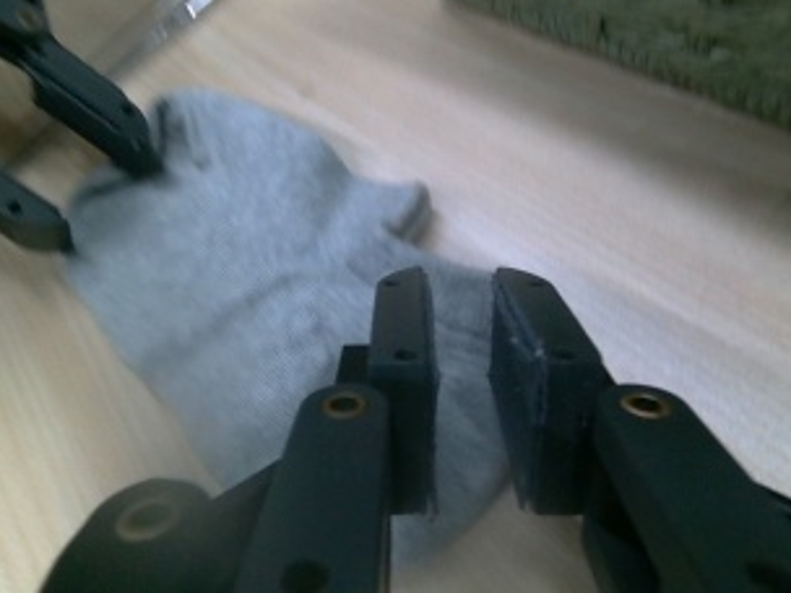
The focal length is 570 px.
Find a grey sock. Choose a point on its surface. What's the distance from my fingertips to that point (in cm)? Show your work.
Where the fingertips would meet: at (454, 322), depth ≈ 11.2 cm
Grey sock: at (240, 248), depth ≈ 14.6 cm
Ahead = object depth - fingertip depth = 14.6 - 11.2 = 3.4 cm
Right of the fingertips ≈ -5.2 cm
Down from the fingertips ≈ -1.7 cm
Distance = √(ahead² + right² + down²) = √(3.4² + (-5.2)² + (-1.7)²) = 6.4 cm
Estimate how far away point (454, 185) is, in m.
0.144
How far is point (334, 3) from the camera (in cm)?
19.5
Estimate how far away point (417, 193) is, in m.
0.141
